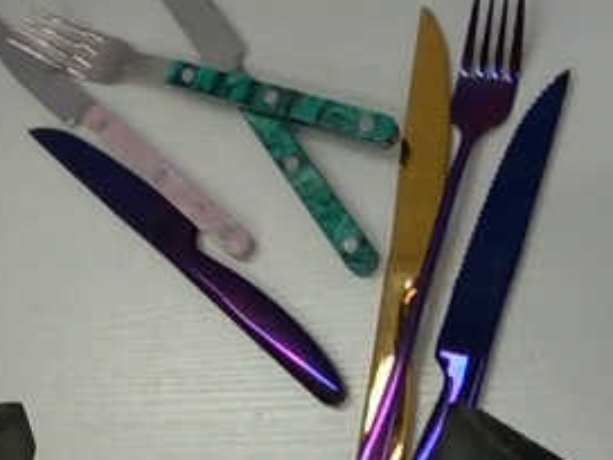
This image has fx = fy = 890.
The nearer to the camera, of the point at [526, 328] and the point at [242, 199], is the point at [526, 328].
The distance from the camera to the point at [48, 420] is 37.2 centimetres.
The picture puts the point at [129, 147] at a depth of 40.0 centimetres.
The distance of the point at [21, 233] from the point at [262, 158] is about 12.6 centimetres.
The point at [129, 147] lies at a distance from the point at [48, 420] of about 12.6 centimetres.
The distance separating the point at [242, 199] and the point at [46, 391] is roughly 12.0 centimetres.
